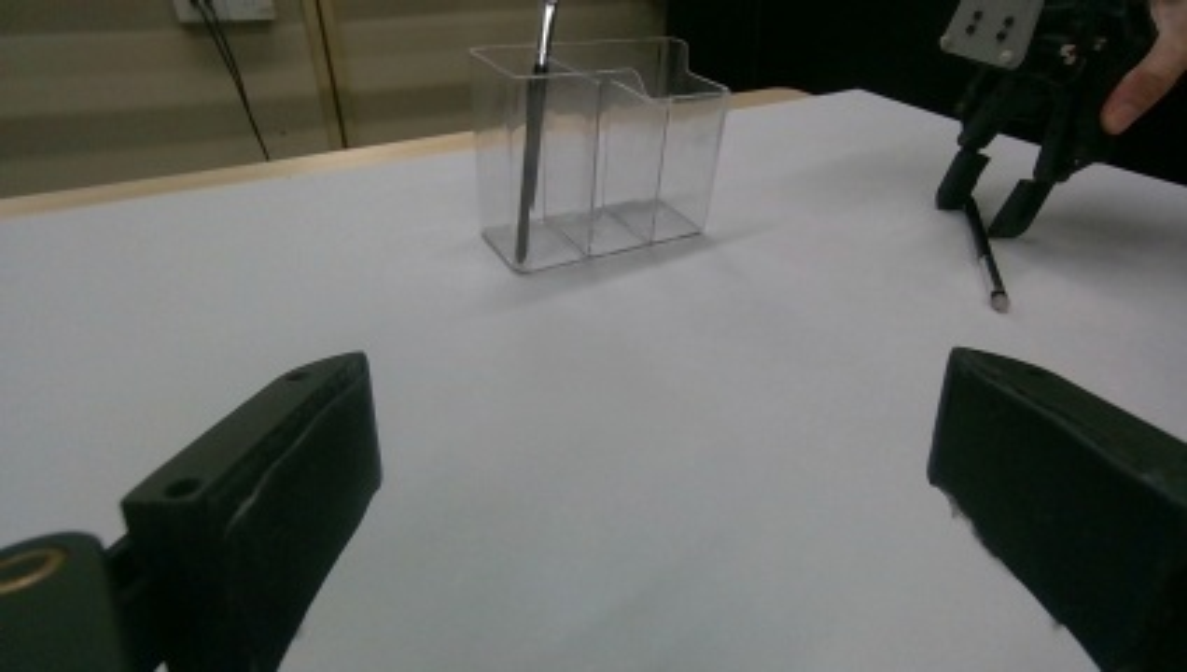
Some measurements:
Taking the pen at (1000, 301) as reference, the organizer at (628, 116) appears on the left side in the photo.
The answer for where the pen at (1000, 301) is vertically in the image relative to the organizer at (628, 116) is down.
